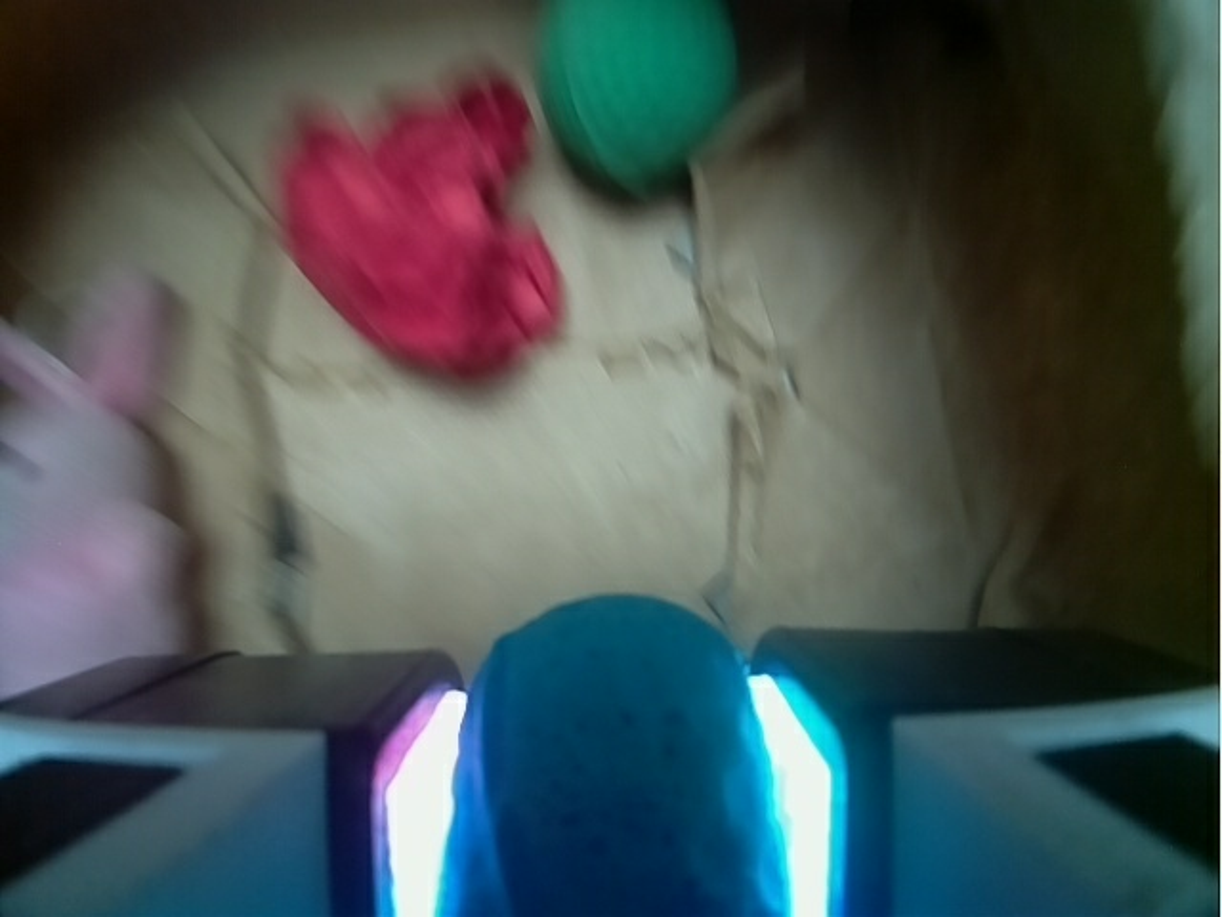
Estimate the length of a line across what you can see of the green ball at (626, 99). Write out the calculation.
True span ≈ 3.9 cm
Edges: (541, 99), (732, 99)
Span in pixels = 732 - 541 = 191 px
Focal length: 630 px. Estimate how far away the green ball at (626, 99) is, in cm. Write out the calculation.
Depth = focal length × true span / span in pixels = 630 × 3.9 / 191 = 12.9 cm
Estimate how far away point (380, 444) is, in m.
0.146
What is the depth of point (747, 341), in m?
0.148
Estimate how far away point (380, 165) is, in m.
0.103
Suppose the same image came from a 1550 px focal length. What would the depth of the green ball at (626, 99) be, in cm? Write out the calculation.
Depth = focal length × true span / span in pixels = 1550 × 3.9 / 191 = 31.6 cm
